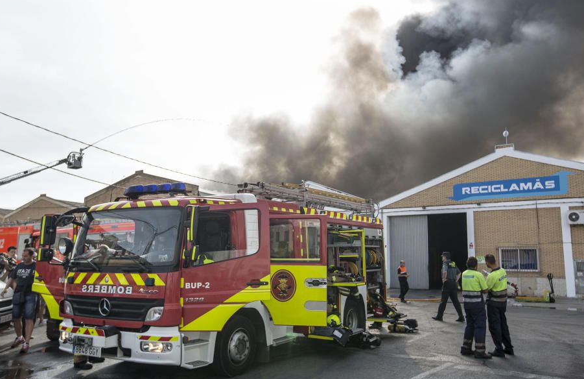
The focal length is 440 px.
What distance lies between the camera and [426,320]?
1130cm

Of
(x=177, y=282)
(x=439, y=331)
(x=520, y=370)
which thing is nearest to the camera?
(x=177, y=282)

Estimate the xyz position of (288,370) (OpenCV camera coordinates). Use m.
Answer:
(-0.05, 2.64, 6.32)

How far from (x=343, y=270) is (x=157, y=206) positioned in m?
3.93

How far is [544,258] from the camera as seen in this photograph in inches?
714

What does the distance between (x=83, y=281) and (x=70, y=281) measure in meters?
0.28

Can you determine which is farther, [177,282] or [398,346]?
[398,346]

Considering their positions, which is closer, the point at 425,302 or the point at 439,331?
the point at 439,331

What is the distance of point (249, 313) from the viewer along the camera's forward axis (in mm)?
6284

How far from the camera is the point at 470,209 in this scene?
20100 mm

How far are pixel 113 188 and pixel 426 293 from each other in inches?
1149

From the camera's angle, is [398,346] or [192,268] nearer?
[192,268]

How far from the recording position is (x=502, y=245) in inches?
757

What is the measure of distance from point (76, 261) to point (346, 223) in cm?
449

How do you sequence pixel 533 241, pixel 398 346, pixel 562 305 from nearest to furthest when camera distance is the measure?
pixel 398 346 < pixel 562 305 < pixel 533 241

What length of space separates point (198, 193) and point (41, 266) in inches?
141

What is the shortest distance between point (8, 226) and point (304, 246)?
21.2 meters

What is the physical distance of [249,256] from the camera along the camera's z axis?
20.2 feet

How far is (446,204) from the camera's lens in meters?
20.9

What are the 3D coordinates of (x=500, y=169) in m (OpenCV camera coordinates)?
(9.47, -0.92, 19.55)

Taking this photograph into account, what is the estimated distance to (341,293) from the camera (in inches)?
301

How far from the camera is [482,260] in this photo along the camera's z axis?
18946 millimetres

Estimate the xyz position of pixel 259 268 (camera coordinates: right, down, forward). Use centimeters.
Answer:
(-46, 114, 625)
